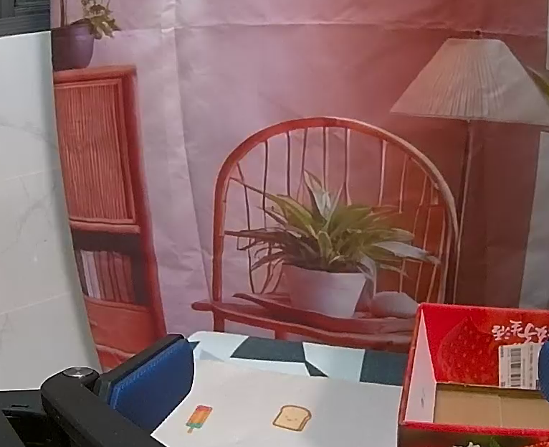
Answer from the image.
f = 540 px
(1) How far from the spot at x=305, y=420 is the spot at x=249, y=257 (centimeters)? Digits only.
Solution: 35
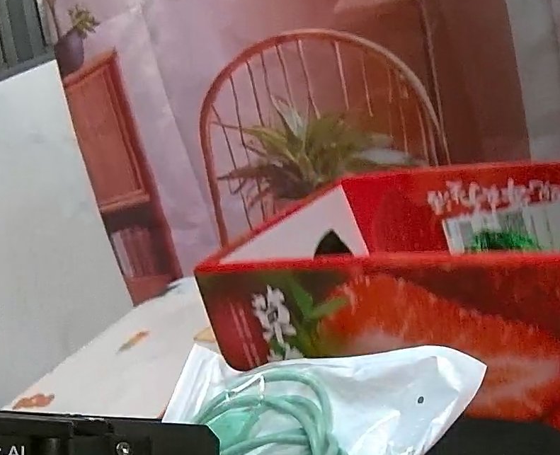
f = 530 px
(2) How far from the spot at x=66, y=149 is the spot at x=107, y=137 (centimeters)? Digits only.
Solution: 28
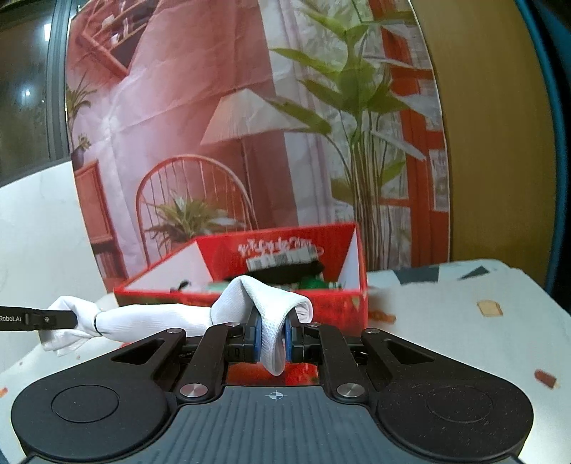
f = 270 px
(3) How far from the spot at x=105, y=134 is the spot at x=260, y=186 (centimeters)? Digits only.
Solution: 60
